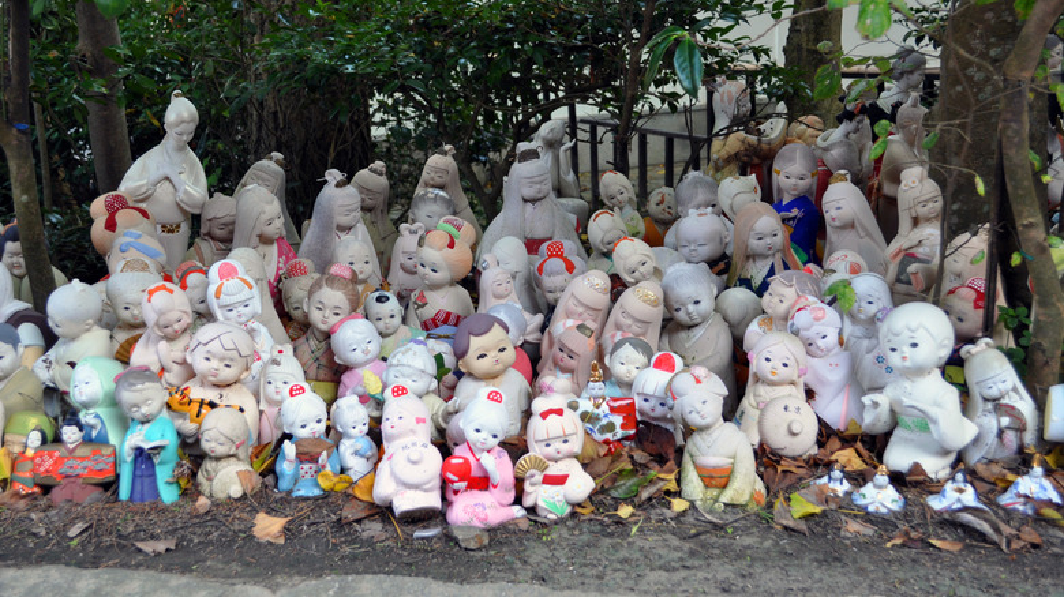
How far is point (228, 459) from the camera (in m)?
4.02
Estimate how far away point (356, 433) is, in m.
4.07
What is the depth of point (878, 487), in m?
3.77
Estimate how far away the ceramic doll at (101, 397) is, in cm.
416.0
